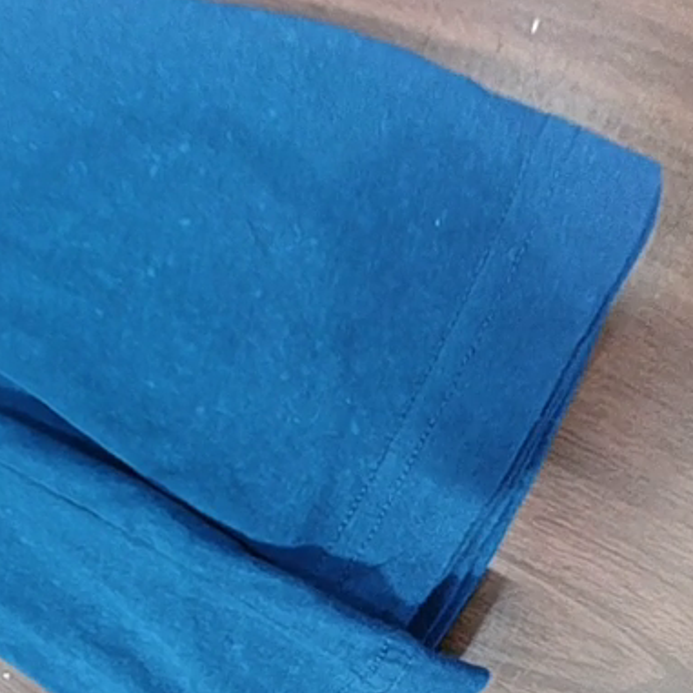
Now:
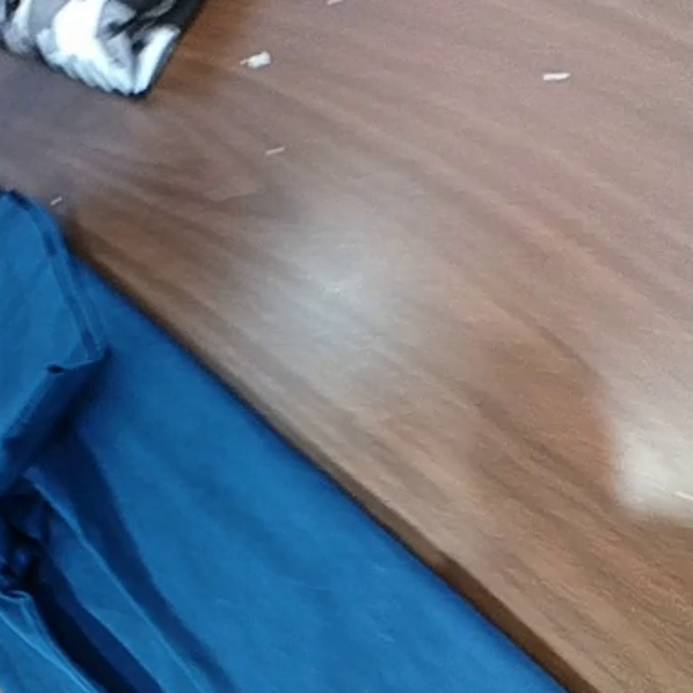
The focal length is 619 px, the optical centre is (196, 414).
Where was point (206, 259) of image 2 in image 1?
out of view
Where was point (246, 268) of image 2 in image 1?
out of view
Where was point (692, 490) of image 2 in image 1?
out of view
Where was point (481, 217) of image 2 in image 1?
out of view
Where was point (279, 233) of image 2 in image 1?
out of view
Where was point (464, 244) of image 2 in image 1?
out of view
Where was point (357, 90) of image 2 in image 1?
out of view
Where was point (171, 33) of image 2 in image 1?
out of view
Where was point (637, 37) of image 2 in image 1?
out of view
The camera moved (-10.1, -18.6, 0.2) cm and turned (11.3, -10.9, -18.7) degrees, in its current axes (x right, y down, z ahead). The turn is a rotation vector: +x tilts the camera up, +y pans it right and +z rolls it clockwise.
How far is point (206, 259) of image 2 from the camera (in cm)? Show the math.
Match in image 1: out of view, so can't triangulate
Depth ≈ 26.7 cm
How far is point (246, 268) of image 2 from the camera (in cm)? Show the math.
Match in image 1: out of view, so can't triangulate
Depth ≈ 25.3 cm
